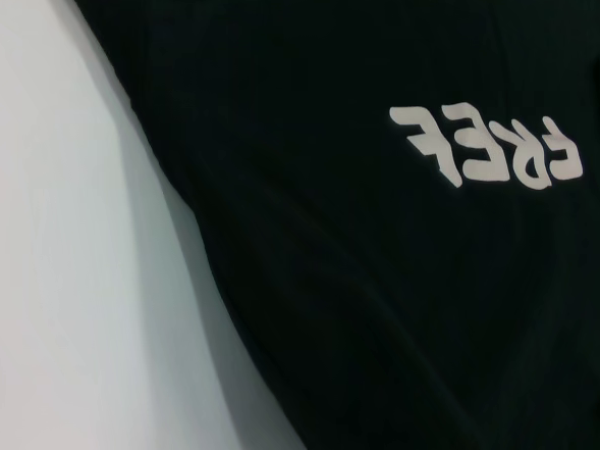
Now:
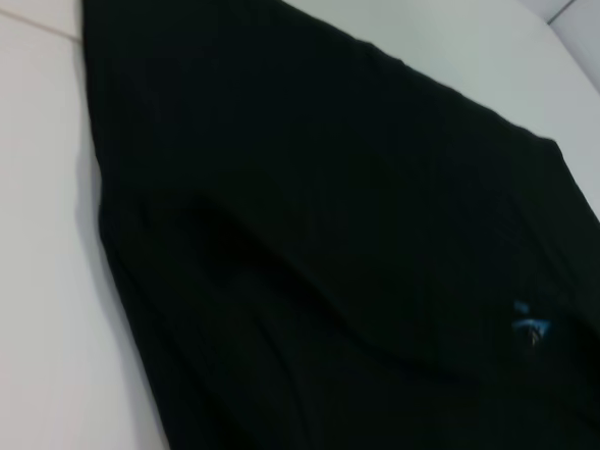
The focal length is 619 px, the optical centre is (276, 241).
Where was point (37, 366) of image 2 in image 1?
out of view
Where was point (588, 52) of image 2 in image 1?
out of view
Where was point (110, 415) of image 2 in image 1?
[50, 177]
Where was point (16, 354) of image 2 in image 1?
out of view
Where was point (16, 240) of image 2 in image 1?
out of view
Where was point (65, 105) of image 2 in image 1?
out of view
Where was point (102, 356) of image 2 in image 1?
[32, 130]
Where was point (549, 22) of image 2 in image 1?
out of view
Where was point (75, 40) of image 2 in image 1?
out of view
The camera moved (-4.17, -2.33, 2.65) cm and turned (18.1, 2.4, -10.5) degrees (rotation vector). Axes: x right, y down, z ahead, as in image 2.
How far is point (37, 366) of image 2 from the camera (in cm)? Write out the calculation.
Same point in image 1: out of view, so can't triangulate
Estimated depth: about 19.8 cm
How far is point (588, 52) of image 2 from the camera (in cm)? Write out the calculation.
Same point in image 1: out of view, so can't triangulate
Estimated depth: about 100.1 cm
